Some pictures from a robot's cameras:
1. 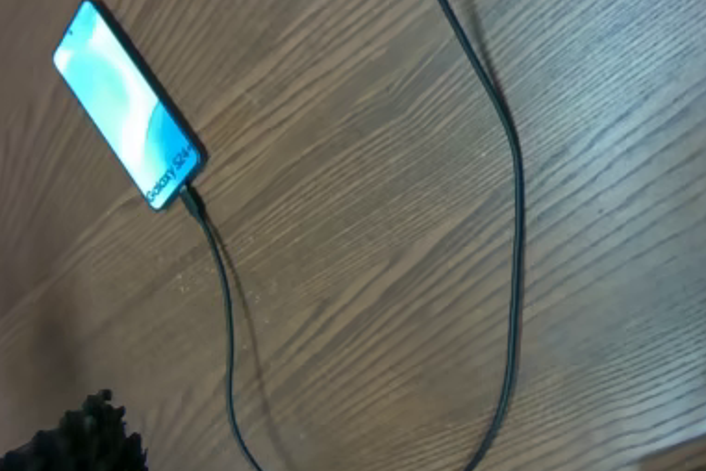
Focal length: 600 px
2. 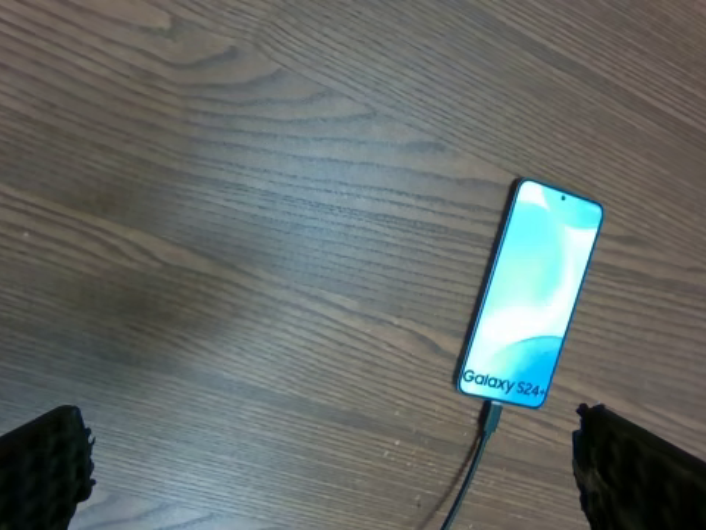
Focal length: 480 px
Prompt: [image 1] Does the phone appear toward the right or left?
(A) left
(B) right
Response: (A) left

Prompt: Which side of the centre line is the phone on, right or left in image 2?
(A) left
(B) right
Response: (B) right

